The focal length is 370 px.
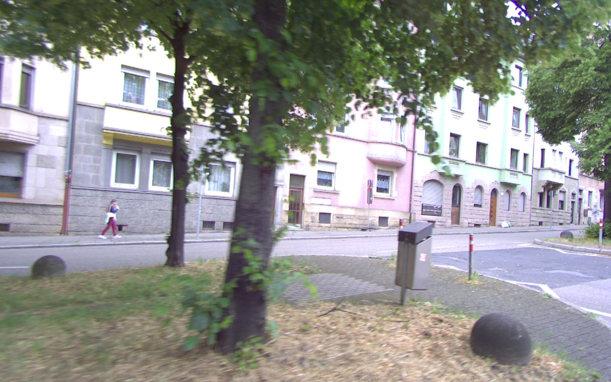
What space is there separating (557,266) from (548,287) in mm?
2580

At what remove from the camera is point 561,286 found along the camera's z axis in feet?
20.6

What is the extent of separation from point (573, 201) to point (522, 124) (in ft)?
39.2

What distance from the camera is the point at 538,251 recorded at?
1092 centimetres

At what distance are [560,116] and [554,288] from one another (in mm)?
15160

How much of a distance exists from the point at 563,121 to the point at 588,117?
1.57 m

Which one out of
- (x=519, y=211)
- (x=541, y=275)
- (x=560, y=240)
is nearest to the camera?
(x=541, y=275)

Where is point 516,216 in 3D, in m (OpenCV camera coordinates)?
(19.08, 2.09, 29.33)

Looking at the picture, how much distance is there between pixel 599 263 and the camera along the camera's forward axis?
29.3 feet

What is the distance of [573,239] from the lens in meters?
14.2

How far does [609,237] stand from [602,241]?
73 cm

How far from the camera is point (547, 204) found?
32.2 metres

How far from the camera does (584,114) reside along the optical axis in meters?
14.9

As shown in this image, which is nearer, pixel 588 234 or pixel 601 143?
pixel 601 143

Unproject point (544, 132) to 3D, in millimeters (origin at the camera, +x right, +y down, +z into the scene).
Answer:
(13695, -2973, 18798)

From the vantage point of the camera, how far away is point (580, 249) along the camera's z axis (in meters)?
11.9

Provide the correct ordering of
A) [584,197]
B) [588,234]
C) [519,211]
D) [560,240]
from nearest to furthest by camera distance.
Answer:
[560,240] < [588,234] < [519,211] < [584,197]

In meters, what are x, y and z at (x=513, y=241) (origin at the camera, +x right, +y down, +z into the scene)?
(9.08, 1.95, 14.12)

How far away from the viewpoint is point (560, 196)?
111 ft

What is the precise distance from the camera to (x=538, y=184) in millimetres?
30515

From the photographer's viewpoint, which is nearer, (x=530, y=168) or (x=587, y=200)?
(x=530, y=168)

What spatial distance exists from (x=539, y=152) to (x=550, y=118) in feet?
50.1

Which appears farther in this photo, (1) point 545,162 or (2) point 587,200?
(2) point 587,200
